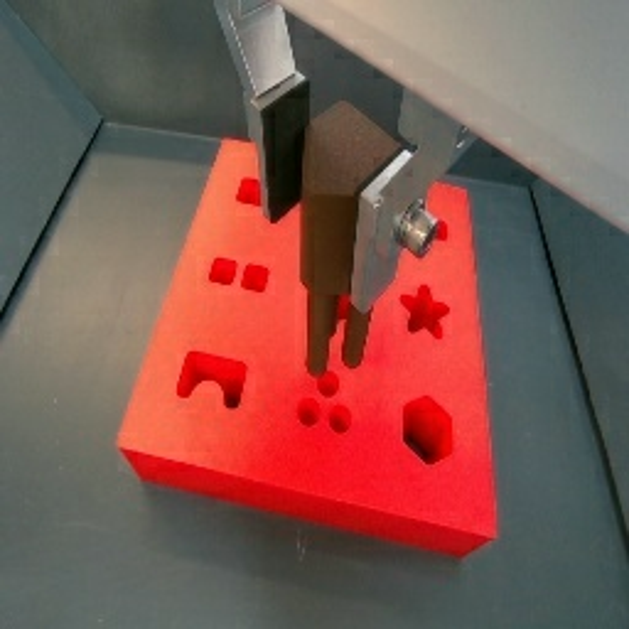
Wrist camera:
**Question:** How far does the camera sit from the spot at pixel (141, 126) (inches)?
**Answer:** 17.0

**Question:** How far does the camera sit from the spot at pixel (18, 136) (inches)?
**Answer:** 14.0

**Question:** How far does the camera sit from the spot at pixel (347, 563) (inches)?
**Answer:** 10.0

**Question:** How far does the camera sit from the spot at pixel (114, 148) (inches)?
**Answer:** 16.3

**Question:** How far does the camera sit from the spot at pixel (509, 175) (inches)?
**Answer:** 16.9

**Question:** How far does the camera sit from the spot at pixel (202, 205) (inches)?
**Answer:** 12.5

